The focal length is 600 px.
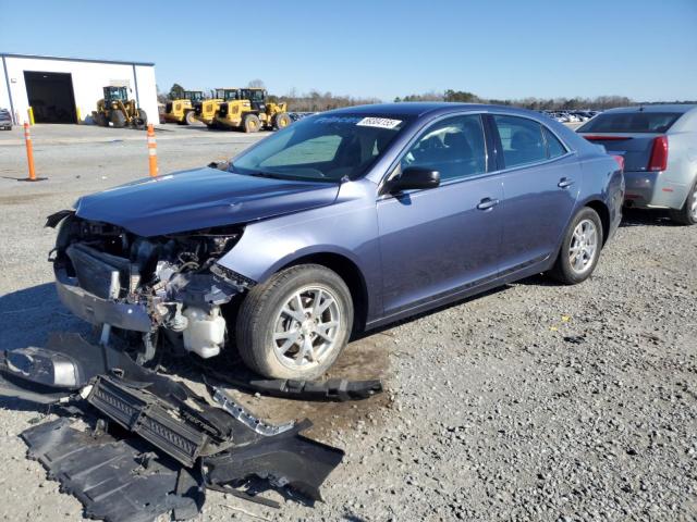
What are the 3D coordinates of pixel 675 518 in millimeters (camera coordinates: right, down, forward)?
(1401, 1103, 2549)

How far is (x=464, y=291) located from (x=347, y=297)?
1167 millimetres

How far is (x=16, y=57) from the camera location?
4331 cm

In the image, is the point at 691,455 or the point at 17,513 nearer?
the point at 17,513

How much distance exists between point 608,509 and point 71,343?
9.63ft

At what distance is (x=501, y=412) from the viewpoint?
3.42m

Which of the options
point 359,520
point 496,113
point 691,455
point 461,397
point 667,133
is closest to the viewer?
point 359,520

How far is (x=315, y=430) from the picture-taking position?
3.23 m

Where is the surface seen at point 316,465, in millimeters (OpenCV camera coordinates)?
(-152, 969, 2811)

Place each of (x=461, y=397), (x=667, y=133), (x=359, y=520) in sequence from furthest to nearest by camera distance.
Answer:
(x=667, y=133), (x=461, y=397), (x=359, y=520)

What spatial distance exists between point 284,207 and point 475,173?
1.67 meters

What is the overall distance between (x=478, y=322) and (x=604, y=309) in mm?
1185

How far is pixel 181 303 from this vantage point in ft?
10.7

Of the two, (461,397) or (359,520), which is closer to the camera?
(359,520)

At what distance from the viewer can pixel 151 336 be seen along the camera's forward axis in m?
3.38

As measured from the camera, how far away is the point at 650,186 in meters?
7.75

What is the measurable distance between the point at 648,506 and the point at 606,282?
3555mm

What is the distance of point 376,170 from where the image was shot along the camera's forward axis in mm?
3914

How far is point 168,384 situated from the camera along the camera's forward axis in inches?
127

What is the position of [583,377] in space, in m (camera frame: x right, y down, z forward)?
(1.52, 0.76, 3.85)

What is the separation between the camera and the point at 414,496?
2686 millimetres

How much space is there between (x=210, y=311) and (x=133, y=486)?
0.97m
